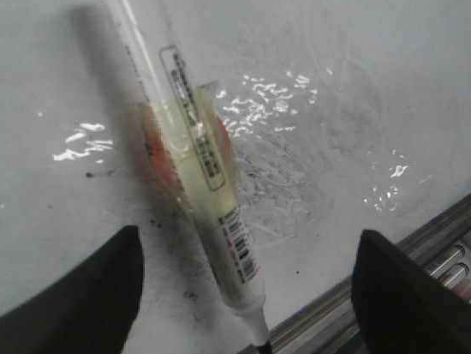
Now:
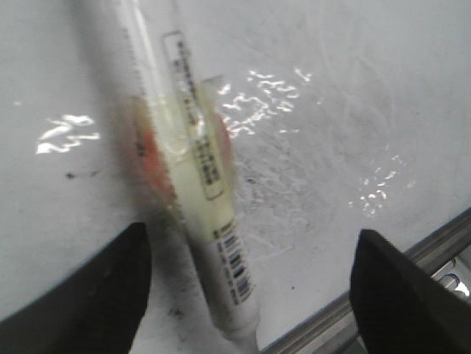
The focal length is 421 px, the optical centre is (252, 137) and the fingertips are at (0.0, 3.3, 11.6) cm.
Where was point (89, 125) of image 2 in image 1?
[103, 130]
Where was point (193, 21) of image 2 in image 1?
[187, 35]
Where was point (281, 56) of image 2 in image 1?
[271, 60]
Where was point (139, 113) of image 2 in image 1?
[145, 118]
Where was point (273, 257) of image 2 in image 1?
[278, 244]
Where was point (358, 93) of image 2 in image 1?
[348, 91]
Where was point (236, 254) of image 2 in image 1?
[240, 238]
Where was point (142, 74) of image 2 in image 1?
[145, 83]
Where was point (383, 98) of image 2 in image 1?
[373, 94]
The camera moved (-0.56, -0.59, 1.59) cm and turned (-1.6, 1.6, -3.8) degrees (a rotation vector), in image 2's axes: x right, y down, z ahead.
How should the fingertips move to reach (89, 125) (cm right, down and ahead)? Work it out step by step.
In image 1: (103, 130)
Lens distortion: small
With the camera's turn undone = (103, 130) rotated by (1.6, -1.6, 3.8) degrees = (91, 108)
Parallax in y = 108 - 125 = -17 px
Pixels from centre = 108 - 137 = -29 px
Depth = (focal length * move down - pixels from centre * move ahead) / parallax = (421 * (-0.59) - (-29) * 1.59) / (-17) = (-248.39 - (-46.11)) / (-17) = -202.28 / (-17) = 11.9 cm
Right of the camera = (x - centre x) * depth / focal length = (89 - 252) * 11.9 / 421 = -4.6 cm
Down from the camera = (y - centre y) * depth / focal length = (125 - 137) * 11.9 / 421 = -0.3 cm
From the fingertips = (right, down, depth) - fingertips = (-4.6, -0.3, 11.9) - (0.0, 3.3, 11.6) = (-4.6, -3.6, 0.3) cm
Between the fingers? no
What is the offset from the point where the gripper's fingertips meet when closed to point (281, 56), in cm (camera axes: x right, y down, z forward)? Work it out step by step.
In image 1: (271, 60)
Lens distortion: small
With the camera's turn undone = (271, 60) rotated by (1.6, -1.6, 3.8) degrees = (265, 49)
Parallax in x = 265 - 281 = -16 px
Pixels from centre = 265 - 252 = 13 px
Depth = (focal length * move right - pixels from centre * move ahead) / parallax = (421 * (-0.56) - 13 * 1.59) / (-16) = (-235.76 - 20.67) / (-16) = -256.43 / (-16) = 16.0 cm
Right of the camera = (x - centre x) * depth / focal length = (281 - 252) * 16.0 / 421 = 1.1 cm
Down from the camera = (y - centre y) * depth / focal length = (56 - 137) * 16.0 / 421 = -3.1 cm
From the fingertips = (right, down, depth) - fingertips = (1.1, -3.1, 16.0) - (0.0, 3.3, 11.6) = (1.1, -6.4, 4.4) cm
Between the fingers? no
